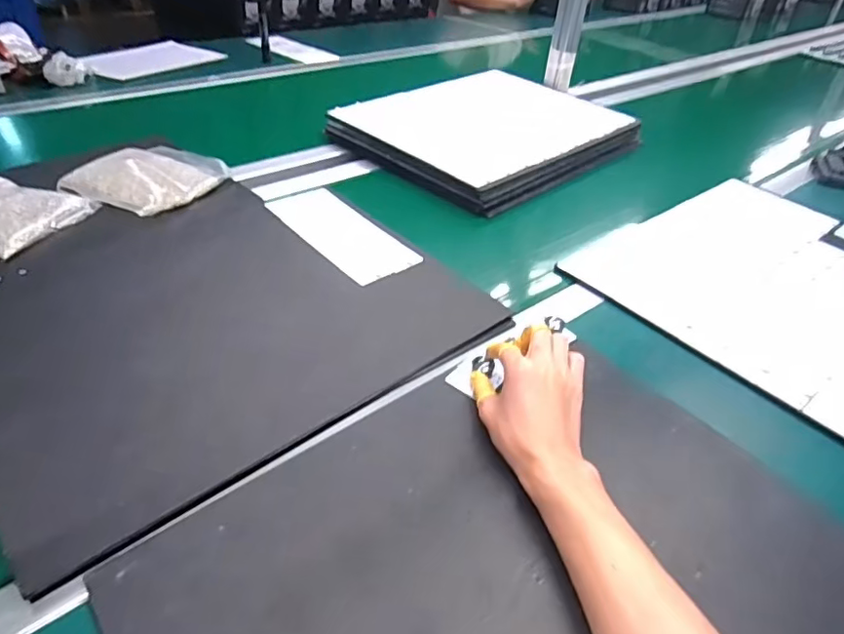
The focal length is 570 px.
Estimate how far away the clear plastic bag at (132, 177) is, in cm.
80.8
